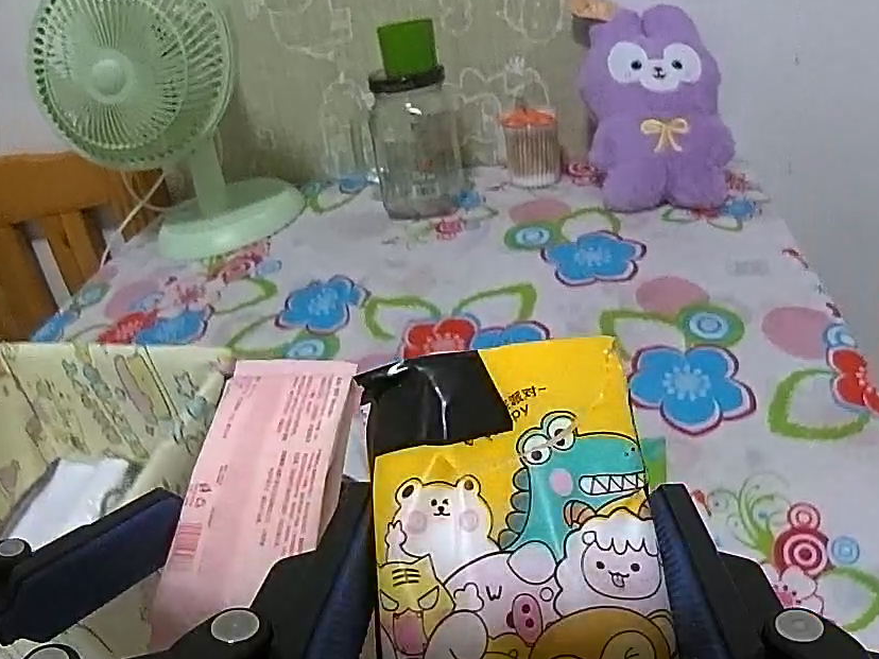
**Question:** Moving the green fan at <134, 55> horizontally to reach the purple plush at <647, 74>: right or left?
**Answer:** right

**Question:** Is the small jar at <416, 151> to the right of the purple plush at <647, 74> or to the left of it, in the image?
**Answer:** left

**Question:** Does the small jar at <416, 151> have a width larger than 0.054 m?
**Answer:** yes

